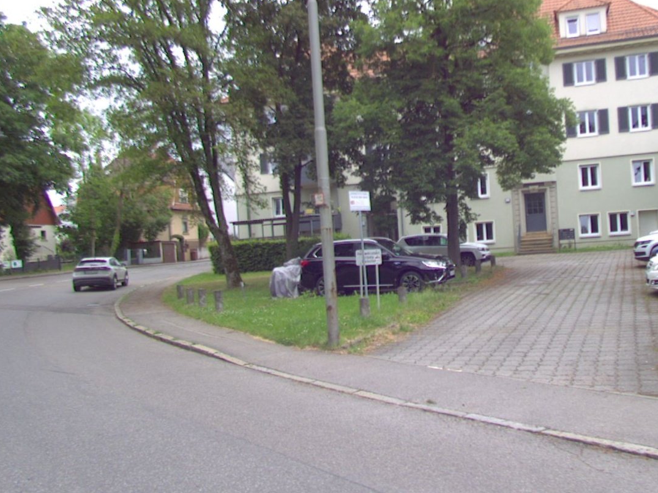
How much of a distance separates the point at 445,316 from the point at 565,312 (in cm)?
253

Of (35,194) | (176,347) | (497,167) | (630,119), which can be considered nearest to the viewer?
(176,347)

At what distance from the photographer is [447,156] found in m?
20.2

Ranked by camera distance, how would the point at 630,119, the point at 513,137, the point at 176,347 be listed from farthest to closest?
the point at 630,119
the point at 513,137
the point at 176,347

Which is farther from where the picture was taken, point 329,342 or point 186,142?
point 186,142

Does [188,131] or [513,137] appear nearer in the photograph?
[513,137]

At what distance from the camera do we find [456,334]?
34.6ft

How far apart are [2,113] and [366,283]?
3220 cm

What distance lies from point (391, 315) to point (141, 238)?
56.5m

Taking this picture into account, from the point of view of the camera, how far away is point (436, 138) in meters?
20.1

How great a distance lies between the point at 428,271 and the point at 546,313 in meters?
5.28

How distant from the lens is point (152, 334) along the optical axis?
13.3 meters

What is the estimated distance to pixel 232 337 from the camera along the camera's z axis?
39.1 ft

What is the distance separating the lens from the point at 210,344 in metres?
11.2

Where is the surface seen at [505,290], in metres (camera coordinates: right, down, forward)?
(4.91, 1.18, 16.43)

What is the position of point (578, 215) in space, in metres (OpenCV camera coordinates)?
(14.28, -1.74, 33.48)

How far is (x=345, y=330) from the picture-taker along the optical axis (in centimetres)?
1067

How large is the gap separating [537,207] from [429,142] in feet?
68.5

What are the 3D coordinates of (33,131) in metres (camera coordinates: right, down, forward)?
(-18.04, -6.90, 40.77)

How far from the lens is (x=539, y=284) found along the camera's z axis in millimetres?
17239

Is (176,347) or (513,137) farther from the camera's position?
(513,137)

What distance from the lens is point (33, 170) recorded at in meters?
39.6

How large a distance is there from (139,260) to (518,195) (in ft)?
119
